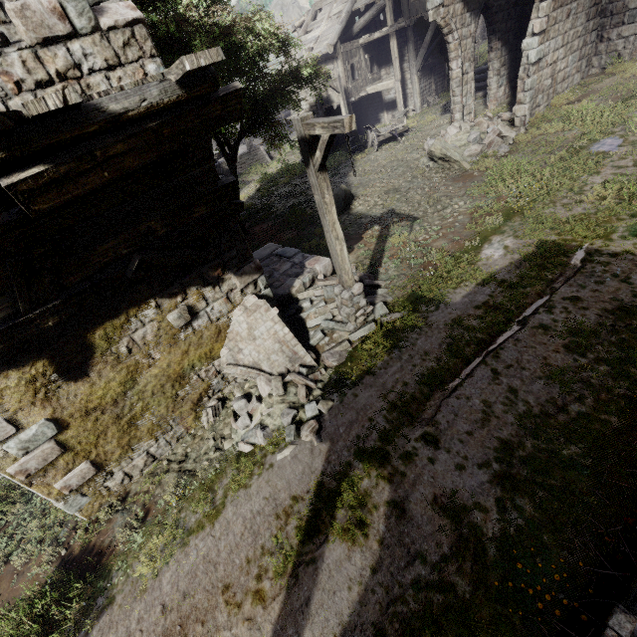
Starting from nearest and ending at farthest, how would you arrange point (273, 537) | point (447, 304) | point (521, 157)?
point (273, 537), point (447, 304), point (521, 157)

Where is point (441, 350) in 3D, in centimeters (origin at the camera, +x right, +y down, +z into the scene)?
(257, 68, 665)

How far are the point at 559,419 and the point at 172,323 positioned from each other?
7.07 m

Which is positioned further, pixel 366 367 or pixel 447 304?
pixel 447 304

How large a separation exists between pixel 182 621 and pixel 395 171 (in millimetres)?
16560

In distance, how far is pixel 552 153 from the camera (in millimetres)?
10539

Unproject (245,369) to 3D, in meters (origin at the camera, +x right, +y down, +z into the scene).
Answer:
(-1.71, 1.20, 7.44)

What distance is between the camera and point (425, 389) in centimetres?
614

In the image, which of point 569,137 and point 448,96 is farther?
point 448,96

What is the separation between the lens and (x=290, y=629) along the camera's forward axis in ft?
13.9

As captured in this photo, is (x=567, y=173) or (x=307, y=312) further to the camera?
(x=567, y=173)

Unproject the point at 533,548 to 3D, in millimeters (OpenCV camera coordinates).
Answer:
(2719, 2908, 4020)

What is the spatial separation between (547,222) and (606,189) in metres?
1.58

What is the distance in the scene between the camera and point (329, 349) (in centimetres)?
777

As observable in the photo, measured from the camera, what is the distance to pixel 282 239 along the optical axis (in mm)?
14383

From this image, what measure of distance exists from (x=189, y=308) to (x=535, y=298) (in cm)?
736

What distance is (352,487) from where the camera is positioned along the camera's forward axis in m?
5.30

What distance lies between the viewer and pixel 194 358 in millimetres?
7148

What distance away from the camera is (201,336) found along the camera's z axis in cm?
709

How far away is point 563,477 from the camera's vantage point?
4.43 meters

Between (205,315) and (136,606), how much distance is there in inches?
201

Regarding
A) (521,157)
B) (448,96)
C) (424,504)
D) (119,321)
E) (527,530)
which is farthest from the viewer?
(448,96)

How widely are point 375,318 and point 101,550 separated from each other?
750cm
